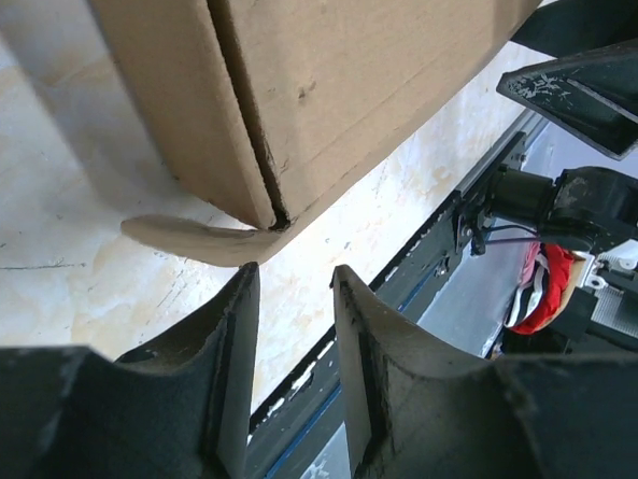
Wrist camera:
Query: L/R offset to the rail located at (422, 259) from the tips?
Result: Around 126 mm to the right.
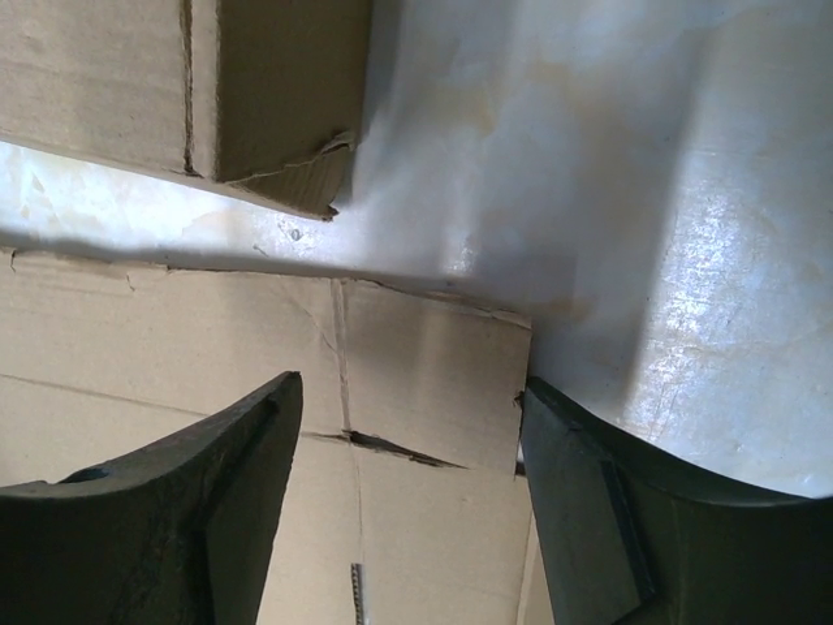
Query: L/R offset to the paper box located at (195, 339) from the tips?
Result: Around 74 mm to the left.
